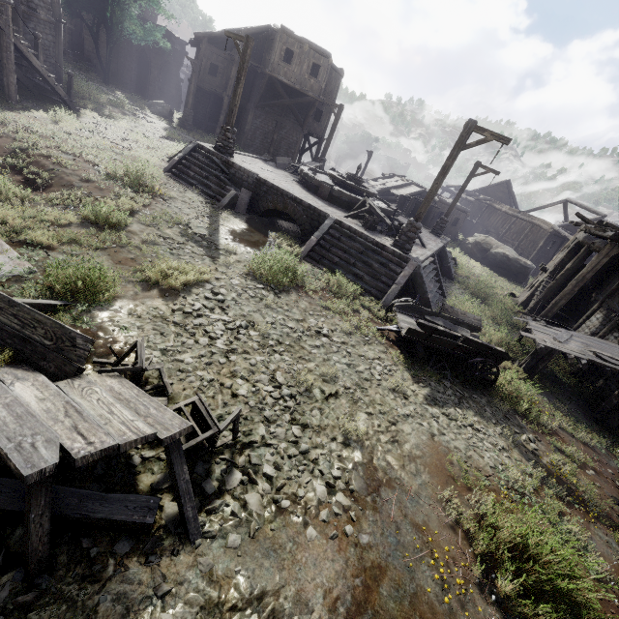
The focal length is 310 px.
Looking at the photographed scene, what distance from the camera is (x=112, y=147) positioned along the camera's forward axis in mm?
14492

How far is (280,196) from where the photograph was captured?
13.4 metres

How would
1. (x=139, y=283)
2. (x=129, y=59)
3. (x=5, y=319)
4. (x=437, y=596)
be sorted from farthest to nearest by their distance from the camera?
(x=129, y=59)
(x=139, y=283)
(x=5, y=319)
(x=437, y=596)

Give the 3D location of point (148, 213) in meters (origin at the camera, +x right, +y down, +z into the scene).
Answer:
(-5.04, -3.01, 9.68)

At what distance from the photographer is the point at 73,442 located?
285 centimetres

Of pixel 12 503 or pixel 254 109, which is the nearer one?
pixel 12 503

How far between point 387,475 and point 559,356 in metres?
12.4

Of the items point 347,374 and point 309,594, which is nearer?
point 309,594

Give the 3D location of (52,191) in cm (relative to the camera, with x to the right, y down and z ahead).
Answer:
(-811, -374, 977)

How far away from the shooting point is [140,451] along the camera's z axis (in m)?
3.93

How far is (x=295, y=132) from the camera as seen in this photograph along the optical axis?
1156 inches

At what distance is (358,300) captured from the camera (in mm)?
10422

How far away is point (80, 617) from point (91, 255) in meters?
6.47

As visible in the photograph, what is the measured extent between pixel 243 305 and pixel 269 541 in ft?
16.5

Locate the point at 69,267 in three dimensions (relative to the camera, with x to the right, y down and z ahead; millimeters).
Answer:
(-4584, -802, 5902)

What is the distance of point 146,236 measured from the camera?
8.32m

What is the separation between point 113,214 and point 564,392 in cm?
1520

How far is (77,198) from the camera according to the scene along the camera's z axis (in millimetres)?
9359

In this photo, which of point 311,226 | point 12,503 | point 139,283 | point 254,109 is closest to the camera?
point 12,503

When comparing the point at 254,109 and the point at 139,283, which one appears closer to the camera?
the point at 139,283

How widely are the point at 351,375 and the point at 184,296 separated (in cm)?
413

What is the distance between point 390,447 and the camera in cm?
559

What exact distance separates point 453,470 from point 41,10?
26508 millimetres
